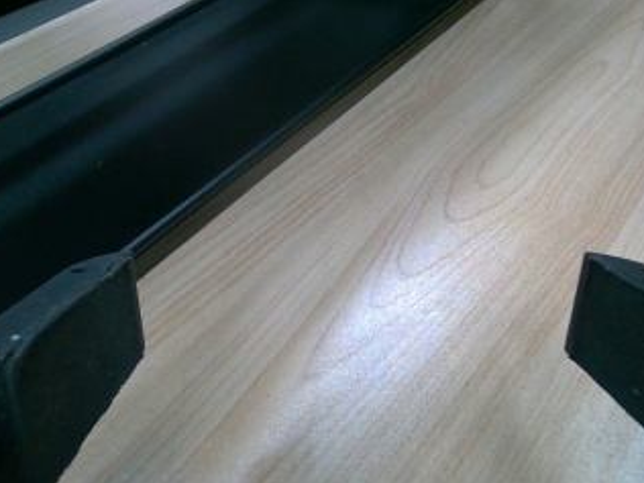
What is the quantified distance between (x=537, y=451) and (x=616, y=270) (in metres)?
0.08

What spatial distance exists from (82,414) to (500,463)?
11.9 centimetres

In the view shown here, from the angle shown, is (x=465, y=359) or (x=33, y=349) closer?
(x=33, y=349)

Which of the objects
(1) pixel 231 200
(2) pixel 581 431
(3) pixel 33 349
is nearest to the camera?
(3) pixel 33 349

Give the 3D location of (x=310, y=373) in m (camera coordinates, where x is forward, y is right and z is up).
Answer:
(0.161, -0.004, -0.048)

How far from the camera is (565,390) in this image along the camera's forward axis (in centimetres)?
14.6

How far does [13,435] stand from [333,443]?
4.16 inches

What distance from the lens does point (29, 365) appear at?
0.193 feet

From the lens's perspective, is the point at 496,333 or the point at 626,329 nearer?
the point at 626,329

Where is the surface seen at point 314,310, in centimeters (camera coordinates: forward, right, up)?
(17.8, -0.3, -2.8)

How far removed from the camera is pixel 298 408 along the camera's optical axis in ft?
0.50

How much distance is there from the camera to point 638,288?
0.08m

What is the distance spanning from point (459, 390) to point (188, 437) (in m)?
0.09

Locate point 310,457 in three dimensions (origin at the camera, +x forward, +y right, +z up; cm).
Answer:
(14.2, -0.4, -7.0)

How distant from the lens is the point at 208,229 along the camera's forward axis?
0.707 feet

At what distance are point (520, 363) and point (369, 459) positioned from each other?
0.06m

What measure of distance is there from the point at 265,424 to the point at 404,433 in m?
0.05

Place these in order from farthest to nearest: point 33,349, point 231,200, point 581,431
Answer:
point 231,200, point 581,431, point 33,349

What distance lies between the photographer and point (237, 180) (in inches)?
8.94

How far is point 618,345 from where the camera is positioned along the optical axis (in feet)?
0.26

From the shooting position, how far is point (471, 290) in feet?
0.57

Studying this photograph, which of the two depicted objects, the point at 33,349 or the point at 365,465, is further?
the point at 365,465

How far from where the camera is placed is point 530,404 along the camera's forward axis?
144 millimetres
